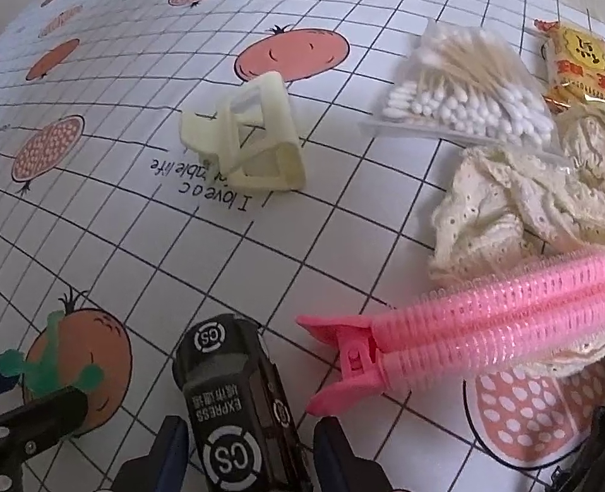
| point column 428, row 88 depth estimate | 16.1 centimetres |
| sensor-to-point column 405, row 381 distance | 10.3 centimetres |
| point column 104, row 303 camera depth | 16.1 centimetres |
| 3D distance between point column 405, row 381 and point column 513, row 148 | 9.8 centimetres |
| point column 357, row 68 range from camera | 20.6 centimetres |
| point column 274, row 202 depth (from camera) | 16.9 centimetres |
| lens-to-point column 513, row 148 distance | 13.2 centimetres |
